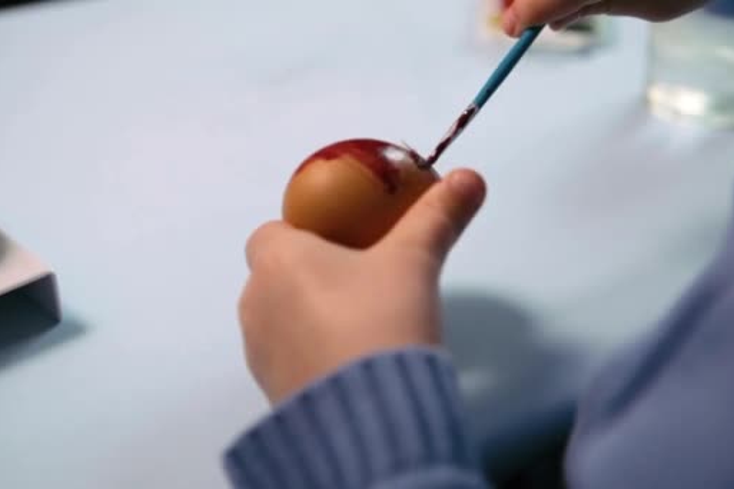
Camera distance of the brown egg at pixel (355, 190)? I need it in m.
0.499
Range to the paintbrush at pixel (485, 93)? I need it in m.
0.539
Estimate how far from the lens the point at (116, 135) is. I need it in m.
0.656
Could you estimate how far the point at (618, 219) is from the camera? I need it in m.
0.600
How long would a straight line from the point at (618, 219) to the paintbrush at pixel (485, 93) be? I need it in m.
0.096
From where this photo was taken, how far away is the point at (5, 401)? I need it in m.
0.509
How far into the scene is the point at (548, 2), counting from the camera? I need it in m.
0.556
